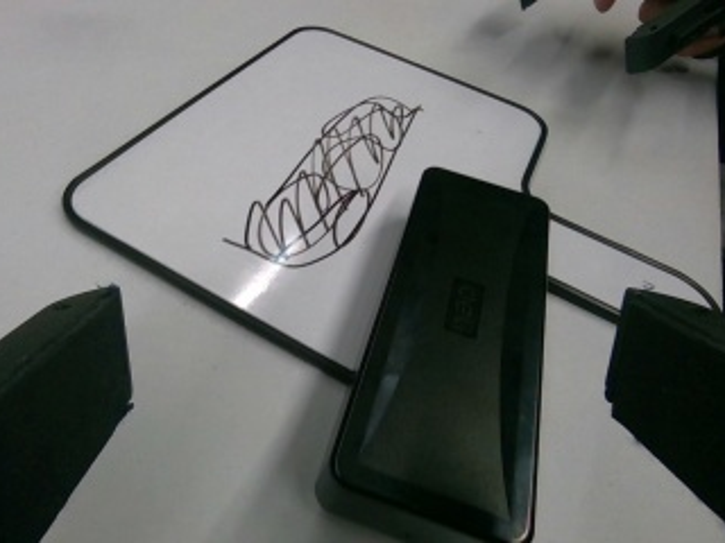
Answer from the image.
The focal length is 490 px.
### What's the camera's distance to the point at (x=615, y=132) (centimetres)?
29.5 centimetres

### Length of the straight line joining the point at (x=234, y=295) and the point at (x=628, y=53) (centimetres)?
23.2 centimetres

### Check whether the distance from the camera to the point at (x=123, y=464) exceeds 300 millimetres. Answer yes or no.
no

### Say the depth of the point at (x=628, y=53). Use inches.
10.2 inches

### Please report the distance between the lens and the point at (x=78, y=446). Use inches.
2.7 inches

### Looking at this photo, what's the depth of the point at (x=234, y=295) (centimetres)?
17.0 centimetres

